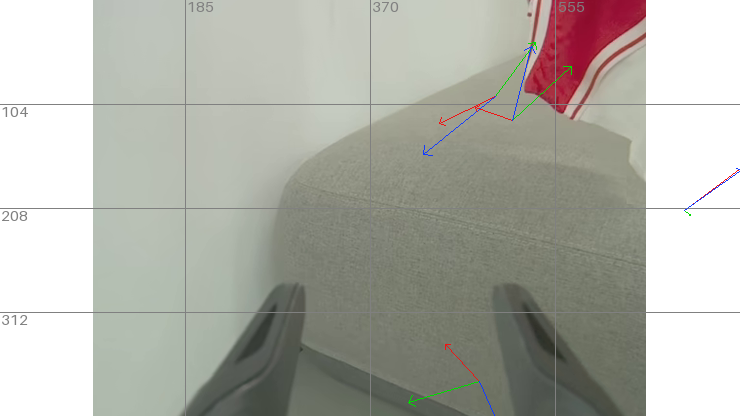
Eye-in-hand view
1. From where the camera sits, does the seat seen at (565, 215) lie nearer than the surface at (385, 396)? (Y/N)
Y
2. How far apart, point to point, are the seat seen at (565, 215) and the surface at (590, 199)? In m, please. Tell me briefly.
Looks like 0.029 m.
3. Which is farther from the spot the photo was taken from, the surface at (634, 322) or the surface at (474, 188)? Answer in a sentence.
That would be the surface at (474, 188).
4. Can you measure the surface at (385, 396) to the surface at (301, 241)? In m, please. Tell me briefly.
0.246 m
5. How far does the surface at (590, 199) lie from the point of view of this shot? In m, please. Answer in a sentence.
The depth is 0.415 m.
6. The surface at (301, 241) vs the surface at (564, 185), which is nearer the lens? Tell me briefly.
Going with the surface at (564, 185).
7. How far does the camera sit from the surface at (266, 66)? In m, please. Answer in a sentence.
That's 0.569 m.
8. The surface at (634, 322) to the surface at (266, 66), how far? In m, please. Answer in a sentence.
That's roughly 0.466 m.
